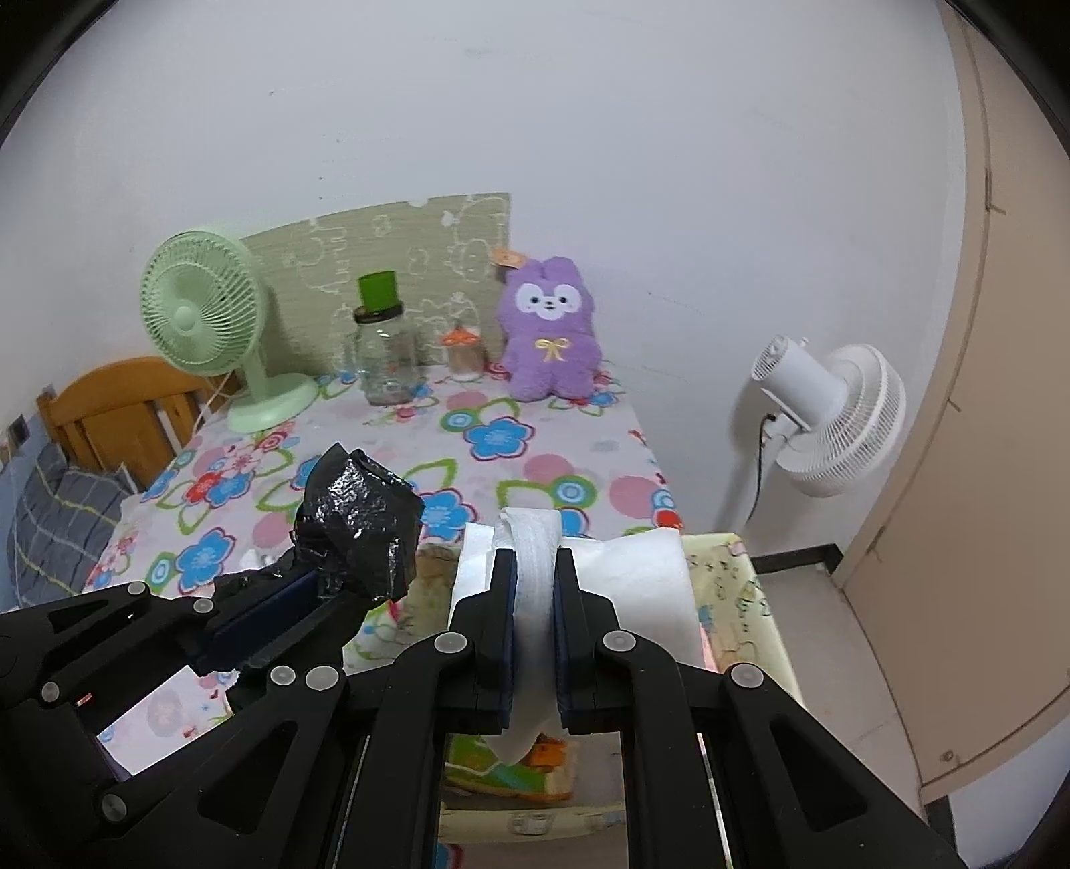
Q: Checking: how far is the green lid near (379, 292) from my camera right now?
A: about 47.8 centimetres
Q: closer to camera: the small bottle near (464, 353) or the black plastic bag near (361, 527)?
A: the black plastic bag
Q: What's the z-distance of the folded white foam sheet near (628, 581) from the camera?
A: about 12.9 centimetres
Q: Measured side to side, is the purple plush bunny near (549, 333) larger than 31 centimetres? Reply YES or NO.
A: NO
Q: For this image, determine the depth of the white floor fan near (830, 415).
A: about 53.2 centimetres
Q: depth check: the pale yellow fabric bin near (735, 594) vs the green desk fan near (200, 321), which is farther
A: the green desk fan
